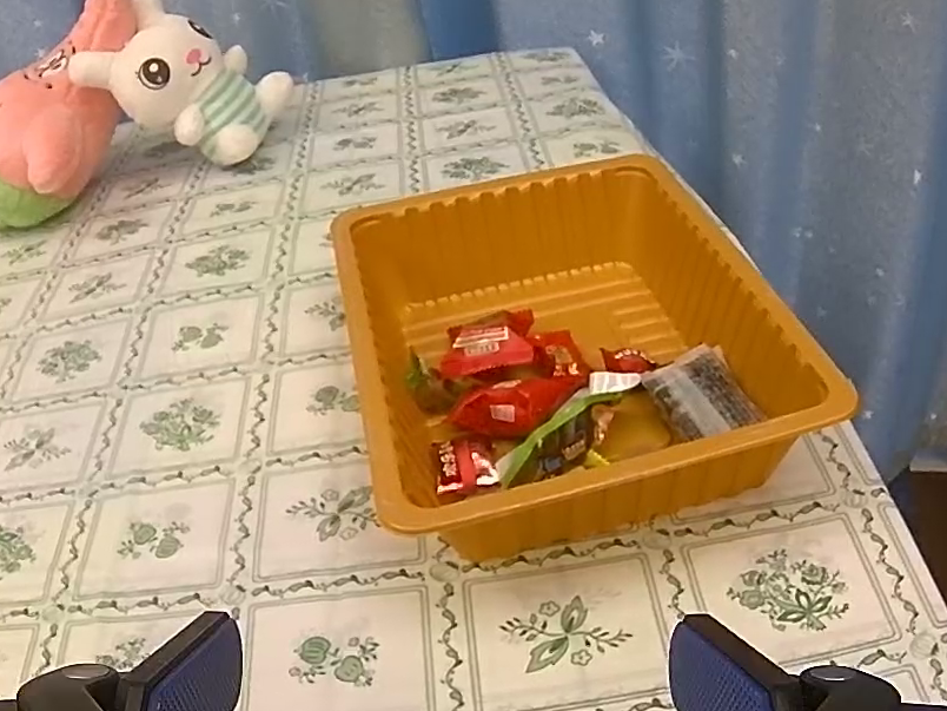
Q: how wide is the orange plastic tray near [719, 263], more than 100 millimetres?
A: yes
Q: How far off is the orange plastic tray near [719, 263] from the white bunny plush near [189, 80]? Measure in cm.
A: 50.8
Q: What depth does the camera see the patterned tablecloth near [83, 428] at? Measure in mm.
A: 527
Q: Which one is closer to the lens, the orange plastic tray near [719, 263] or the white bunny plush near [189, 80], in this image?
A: orange plastic tray
